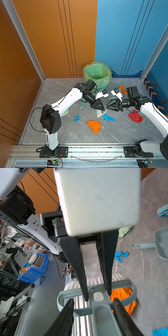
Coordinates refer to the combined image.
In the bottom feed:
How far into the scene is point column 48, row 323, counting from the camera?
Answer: roughly 0.492 meters
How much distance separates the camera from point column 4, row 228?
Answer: roughly 0.668 meters
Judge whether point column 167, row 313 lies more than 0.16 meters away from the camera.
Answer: yes
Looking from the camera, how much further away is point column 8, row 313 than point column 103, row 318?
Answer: roughly 0.740 meters
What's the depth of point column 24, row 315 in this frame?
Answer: roughly 0.687 meters
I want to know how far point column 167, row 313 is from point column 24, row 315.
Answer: roughly 0.804 meters
